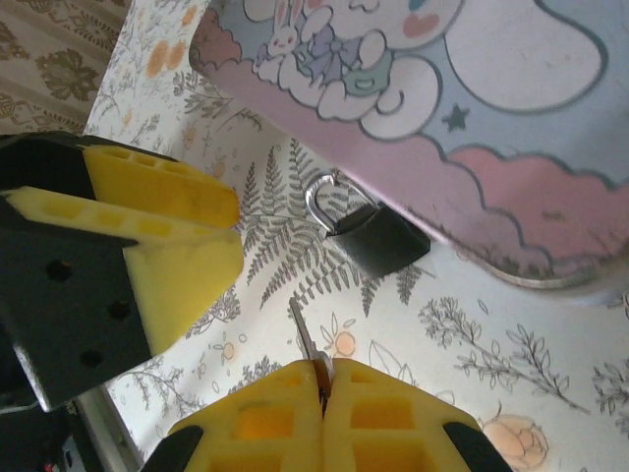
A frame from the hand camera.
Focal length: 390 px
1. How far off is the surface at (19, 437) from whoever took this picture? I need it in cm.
approximately 30.0 cm
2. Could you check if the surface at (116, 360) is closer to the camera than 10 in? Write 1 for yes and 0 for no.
1
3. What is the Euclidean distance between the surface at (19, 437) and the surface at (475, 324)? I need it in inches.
approximately 14.1 in
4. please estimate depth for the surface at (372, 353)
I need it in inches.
approximately 6.4 in
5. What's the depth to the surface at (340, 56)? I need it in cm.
approximately 10.5 cm
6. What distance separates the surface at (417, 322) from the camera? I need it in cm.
approximately 15.3 cm
